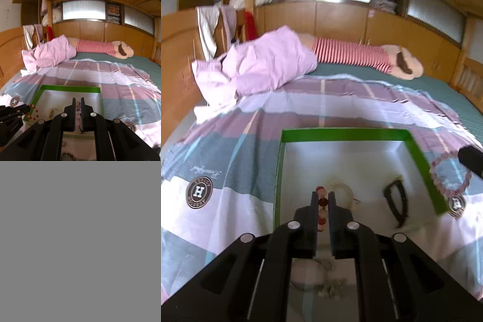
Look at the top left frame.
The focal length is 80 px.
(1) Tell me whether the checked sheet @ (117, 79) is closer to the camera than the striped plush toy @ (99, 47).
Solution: Yes
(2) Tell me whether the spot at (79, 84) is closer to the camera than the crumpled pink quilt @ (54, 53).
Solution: Yes
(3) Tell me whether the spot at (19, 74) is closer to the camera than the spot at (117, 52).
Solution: Yes
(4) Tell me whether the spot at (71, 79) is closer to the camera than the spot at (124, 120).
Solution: No
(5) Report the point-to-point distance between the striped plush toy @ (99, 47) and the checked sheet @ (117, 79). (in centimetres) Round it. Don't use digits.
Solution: Sixty-one centimetres
